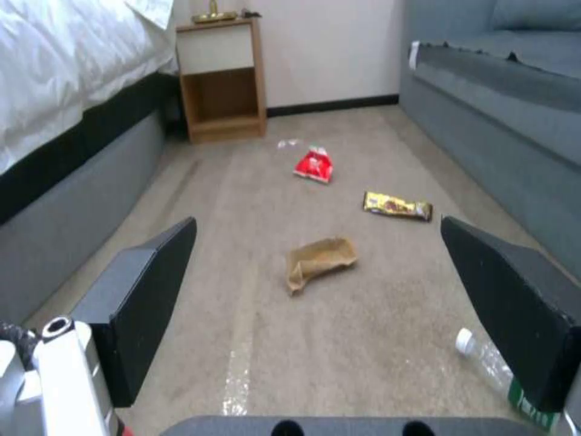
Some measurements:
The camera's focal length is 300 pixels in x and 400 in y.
Is the spot at pixel [396, 231] out past 40 cm from the camera? Answer yes or no.
=> Yes
Guess how far the spot at pixel [285, 392] is from the lens. No need to be exact. Answer in a sentence.
=> From the look of it, the spot at pixel [285, 392] is 52 cm from the camera.
What's the distance from my viewpoint to the spot at pixel [474, 176]? No need to be exact. Answer in a sentence.
=> From the viewpoint of this photo, the spot at pixel [474, 176] is 102 cm away.
Is the spot at pixel [198, 166] nearer to the camera than the spot at pixel [401, 251], or the other way round? Answer in a sentence.
=> Comparing the spot at pixel [401, 251] with the spot at pixel [198, 166], the nearer to the camera is the spot at pixel [401, 251].
